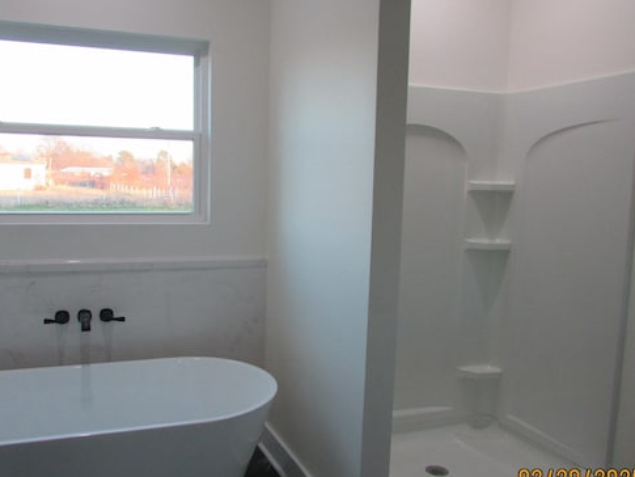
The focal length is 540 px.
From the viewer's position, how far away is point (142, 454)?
5.91 feet

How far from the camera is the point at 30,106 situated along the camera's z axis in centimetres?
255

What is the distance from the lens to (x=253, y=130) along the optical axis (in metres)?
2.86

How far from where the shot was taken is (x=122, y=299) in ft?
8.68

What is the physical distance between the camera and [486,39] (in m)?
2.97

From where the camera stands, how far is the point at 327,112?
2.18 meters

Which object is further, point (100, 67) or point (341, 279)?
point (100, 67)

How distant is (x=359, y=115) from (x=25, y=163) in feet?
5.59

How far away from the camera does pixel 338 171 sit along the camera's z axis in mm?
2101

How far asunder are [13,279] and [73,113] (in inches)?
34.4

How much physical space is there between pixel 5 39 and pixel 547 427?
10.9ft

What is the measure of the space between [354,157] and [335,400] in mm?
948

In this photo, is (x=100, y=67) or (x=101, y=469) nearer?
(x=101, y=469)

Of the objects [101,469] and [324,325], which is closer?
[101,469]

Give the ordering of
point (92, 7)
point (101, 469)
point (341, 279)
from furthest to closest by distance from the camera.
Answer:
point (92, 7) > point (341, 279) > point (101, 469)

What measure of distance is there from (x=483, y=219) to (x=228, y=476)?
1.95 meters

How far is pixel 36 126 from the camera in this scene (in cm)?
254

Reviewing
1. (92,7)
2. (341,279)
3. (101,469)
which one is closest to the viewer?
(101,469)

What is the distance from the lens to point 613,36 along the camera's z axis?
2.47 metres

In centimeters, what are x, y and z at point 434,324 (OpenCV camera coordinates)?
(65, 48, 305)

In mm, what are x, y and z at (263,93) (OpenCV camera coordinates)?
(-290, -771, 2866)

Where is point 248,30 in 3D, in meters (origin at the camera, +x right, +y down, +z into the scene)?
(-0.37, -1.08, 2.80)

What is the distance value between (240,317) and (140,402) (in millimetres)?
688
